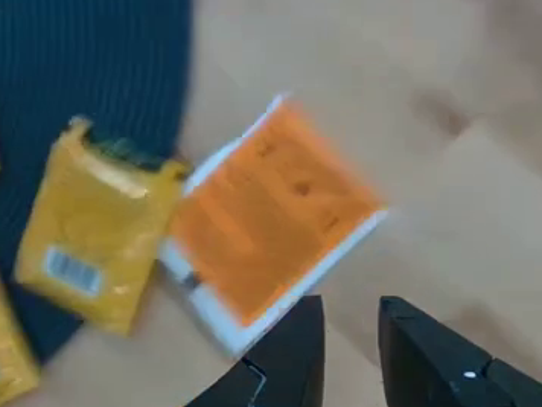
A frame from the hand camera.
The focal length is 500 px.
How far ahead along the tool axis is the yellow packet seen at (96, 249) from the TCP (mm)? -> In the pointing direction, the distance still to close between the jaws and the yellow packet seen at (96, 249) is 94 mm.
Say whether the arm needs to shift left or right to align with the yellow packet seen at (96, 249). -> To reach the yellow packet seen at (96, 249), the hand has to go left.
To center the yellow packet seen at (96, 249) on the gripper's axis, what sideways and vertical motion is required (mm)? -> The in-plane displacement from the gripper axis to the yellow packet seen at (96, 249) amounts to 100 mm to the left and 21 mm down.
